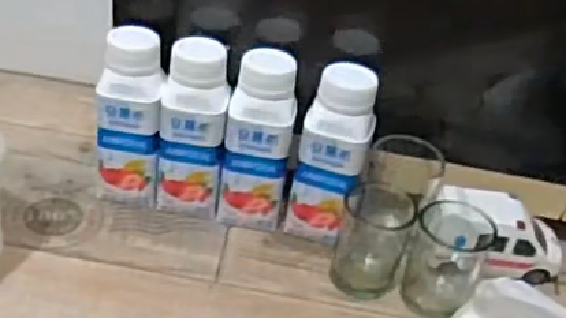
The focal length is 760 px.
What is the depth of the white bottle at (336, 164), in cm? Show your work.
Opposite edges: (354, 62), (310, 240)
Actual span: about 13.8 cm
Span in the image = sqrt((354 - 310)^2 + (240 - 62)^2) = 183 px
Distance = focal length * actual span / span in the image = 760 * 13.8 / 183 = 57.3 cm
